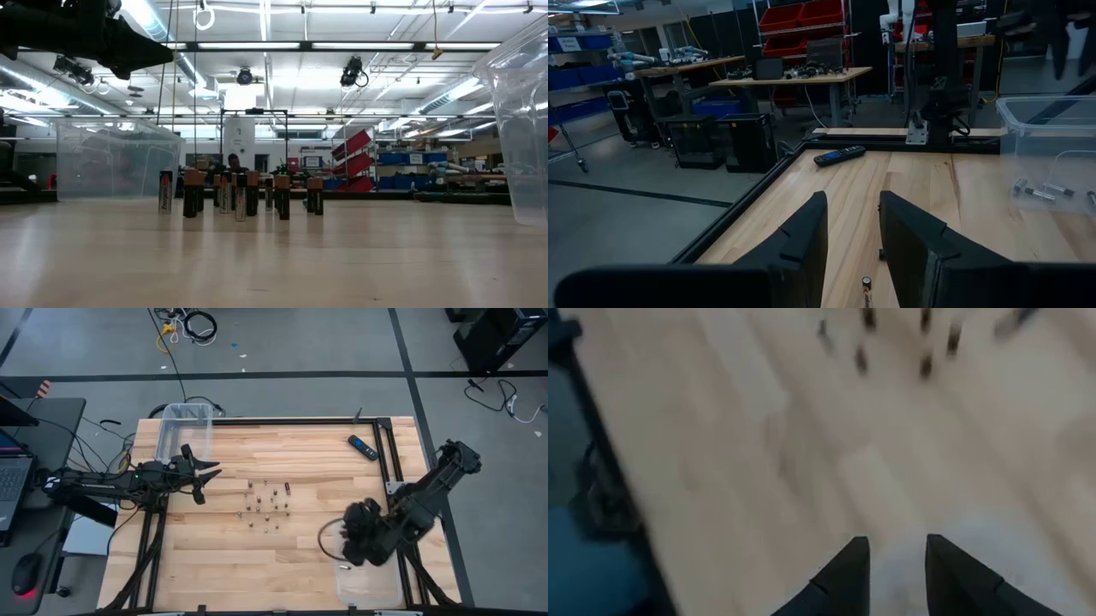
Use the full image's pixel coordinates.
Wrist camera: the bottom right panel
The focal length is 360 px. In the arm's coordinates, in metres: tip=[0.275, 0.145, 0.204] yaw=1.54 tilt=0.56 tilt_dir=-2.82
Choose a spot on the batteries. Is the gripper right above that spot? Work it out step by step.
Batteries: pixel (925, 313)
Going straight down, the gripper lands at: (921, 547)
Error right in the picture: about 0.009 m
Error up in the picture: about 0.228 m
Picture right, in the arm's axes = (cos(yaw), sin(yaw)) = (cos(1.54), sin(1.54)) = (0.031, 1.000)
Picture up, in the arm's axes = (-sin(yaw), cos(yaw)) = (-1.000, 0.031)
Move = error right * picture right + error up * picture up = 0.009 * (0.031, 1.000) + 0.228 * (-1.000, 0.031) = (-0.228, 0.016) m
Target = tip + move = (0.275, 0.145) + (-0.228, 0.016) = (0.047, 0.161) m
Length of the move = sqrt((-0.228)^2 + 0.016^2) = 0.229 m
Lined up (within 0.02 m)? 0.229 >= 0.02, so no
